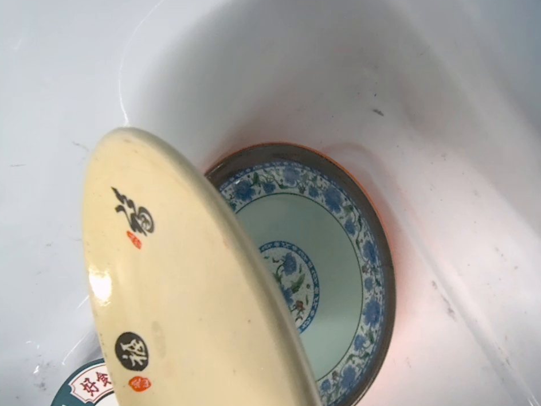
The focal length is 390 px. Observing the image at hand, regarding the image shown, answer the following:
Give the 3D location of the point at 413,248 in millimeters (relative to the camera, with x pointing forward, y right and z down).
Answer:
(190, 75, 22)

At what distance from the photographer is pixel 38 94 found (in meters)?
0.165

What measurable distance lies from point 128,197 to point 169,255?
22 millimetres

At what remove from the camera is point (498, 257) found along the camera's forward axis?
0.167 meters

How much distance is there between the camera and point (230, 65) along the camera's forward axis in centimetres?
18.7

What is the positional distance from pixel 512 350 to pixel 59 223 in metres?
0.242

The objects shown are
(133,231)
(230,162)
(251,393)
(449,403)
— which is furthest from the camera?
(230,162)

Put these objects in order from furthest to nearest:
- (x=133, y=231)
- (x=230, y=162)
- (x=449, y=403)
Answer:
(x=230, y=162), (x=449, y=403), (x=133, y=231)

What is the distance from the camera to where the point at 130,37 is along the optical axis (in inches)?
6.26

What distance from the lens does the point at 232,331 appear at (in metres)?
0.125

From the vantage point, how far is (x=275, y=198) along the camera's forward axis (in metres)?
0.208

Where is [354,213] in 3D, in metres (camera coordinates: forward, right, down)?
(0.183, 0.042, 0.005)

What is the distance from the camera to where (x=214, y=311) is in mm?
130

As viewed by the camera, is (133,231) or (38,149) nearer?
(133,231)

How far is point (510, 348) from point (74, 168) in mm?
221

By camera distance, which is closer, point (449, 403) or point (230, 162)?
point (449, 403)

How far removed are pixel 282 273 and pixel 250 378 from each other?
0.084m

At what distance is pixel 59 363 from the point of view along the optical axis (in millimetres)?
333

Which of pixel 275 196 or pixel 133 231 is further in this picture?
pixel 275 196

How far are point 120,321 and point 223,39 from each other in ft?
0.391

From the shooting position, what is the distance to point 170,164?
0.102m

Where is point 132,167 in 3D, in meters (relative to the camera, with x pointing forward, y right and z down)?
(0.126, -0.040, -0.009)

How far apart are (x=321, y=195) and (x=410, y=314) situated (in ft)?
0.241
